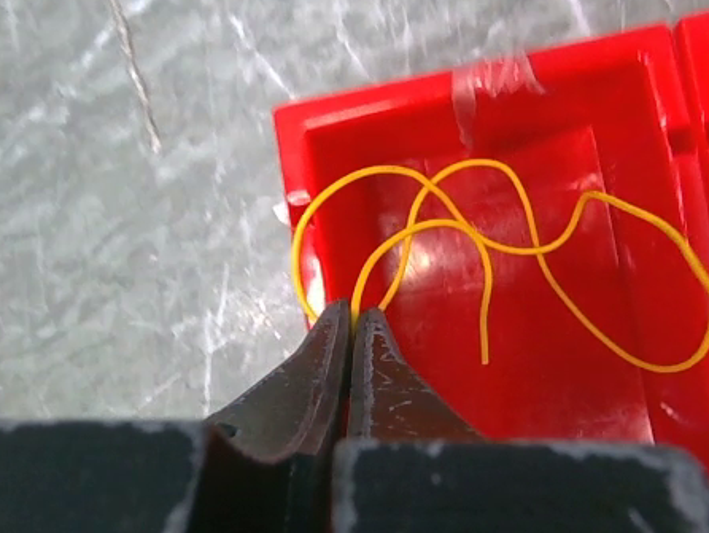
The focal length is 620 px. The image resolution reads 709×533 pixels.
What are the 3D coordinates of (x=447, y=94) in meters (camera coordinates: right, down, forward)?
(0.028, -0.051, 0.181)

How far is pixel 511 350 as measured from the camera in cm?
25.2

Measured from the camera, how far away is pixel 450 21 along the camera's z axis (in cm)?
25.8

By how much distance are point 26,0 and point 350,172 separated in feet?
0.664

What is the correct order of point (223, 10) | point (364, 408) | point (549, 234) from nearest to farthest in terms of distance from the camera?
1. point (364, 408)
2. point (549, 234)
3. point (223, 10)

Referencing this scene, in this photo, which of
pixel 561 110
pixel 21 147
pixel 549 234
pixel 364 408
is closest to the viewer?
pixel 364 408

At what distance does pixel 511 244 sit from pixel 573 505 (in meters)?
0.226

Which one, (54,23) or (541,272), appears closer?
(541,272)

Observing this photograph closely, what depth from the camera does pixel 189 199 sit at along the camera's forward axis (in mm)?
282

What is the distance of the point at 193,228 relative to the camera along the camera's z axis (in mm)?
282

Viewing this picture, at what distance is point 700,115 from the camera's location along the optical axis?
0.169 meters

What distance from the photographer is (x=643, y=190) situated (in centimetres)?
20.5

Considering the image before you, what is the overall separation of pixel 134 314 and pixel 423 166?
0.147 metres

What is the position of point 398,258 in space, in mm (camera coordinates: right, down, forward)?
(18, -3, 255)

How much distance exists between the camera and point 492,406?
254 mm

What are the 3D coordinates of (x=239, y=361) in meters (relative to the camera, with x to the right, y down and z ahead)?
(-0.050, 0.042, 0.278)

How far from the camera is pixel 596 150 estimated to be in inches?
9.55

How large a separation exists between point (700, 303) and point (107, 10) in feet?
0.907

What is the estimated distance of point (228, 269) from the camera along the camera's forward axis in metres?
0.278

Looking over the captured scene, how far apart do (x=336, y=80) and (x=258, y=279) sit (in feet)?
0.305

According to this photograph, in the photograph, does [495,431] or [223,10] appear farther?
[223,10]

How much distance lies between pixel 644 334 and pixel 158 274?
0.207 meters

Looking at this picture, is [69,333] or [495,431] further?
[69,333]
